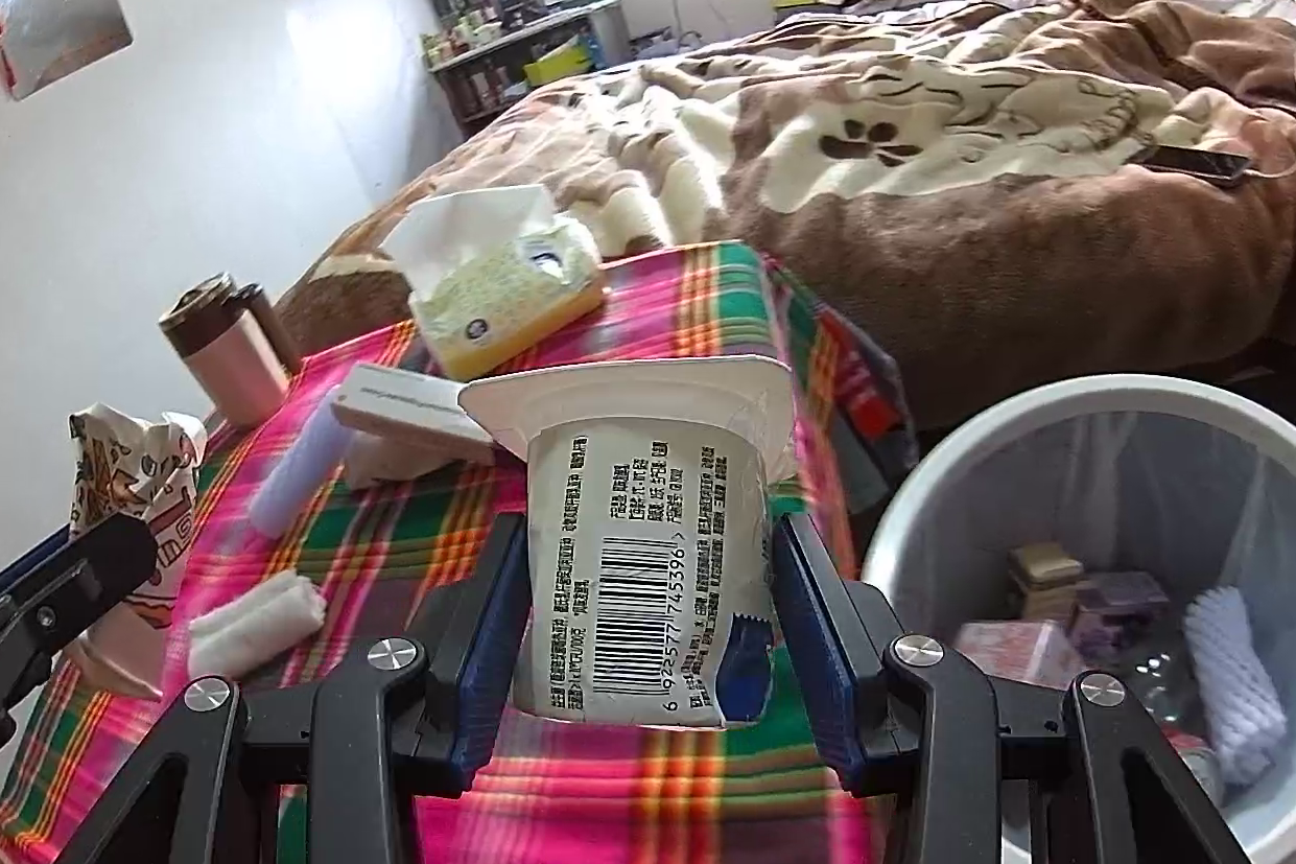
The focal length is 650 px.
Q1. Quick one: the yellow tissue pack at 500,270 narrower than 8 cm? (yes/no)
A1. No.

Q2. to bring the white trash bin at 1179,482 to the yellow tissue pack at 500,270, closer to camera or farther from camera?
A2. Farther.

Q3. Taking the yellow tissue pack at 500,270 as reference, does the white trash bin at 1179,482 lie to the right or left of it in the picture?
A3. Right.

Q4. Taking the yellow tissue pack at 500,270 as the starting point, is the white trash bin at 1179,482 up or down in the frame?
A4. Down.

